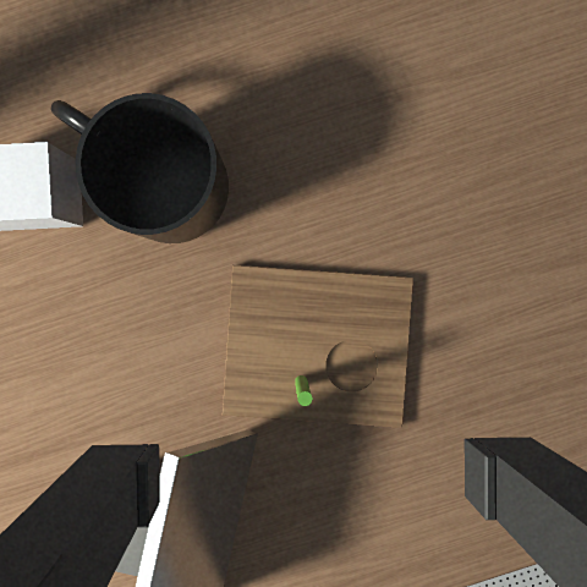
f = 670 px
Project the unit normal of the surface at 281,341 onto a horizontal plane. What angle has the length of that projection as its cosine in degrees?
90
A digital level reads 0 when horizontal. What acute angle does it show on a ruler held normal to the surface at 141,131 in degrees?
0
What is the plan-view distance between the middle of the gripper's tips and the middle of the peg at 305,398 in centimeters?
2.5
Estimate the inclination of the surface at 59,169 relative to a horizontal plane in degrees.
90
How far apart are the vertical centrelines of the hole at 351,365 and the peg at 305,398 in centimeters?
3.6
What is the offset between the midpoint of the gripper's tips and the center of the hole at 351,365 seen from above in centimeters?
4.3
